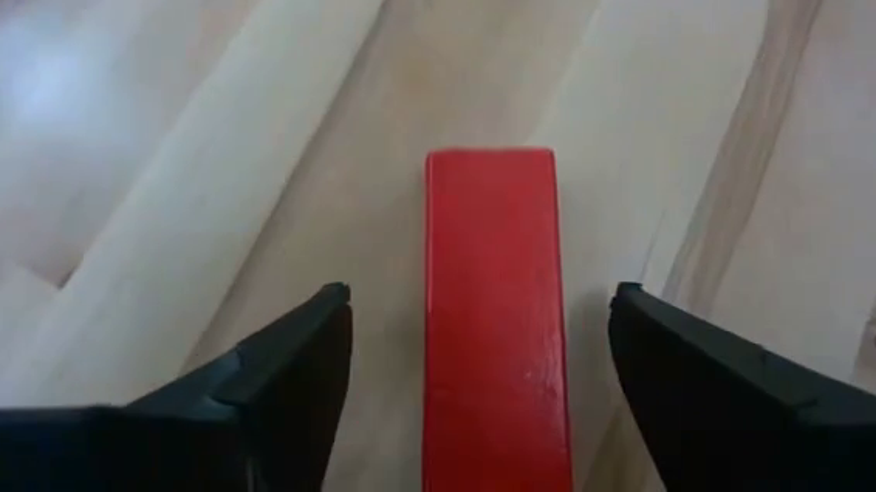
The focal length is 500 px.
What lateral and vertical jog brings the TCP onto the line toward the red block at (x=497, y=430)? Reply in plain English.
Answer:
Slide 0.1 centimetres to the right and 1.5 centimetres down.
